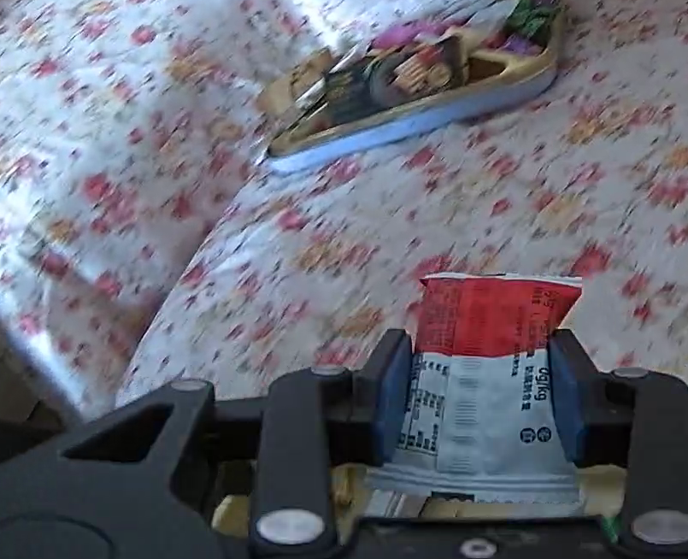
Depth of pixel (237,433) from the viewer? A rough figure will do. ~90 millimeters
Let me know whether pixel (453,66) is farther from the camera than 700 millimeters. (yes/no) No
Estimate the camera's range to pixel (373,99). A rough figure will do. ~554 millimeters
Pixel (202,257) or pixel (497,180): which one is farther away from the camera? Pixel (202,257)
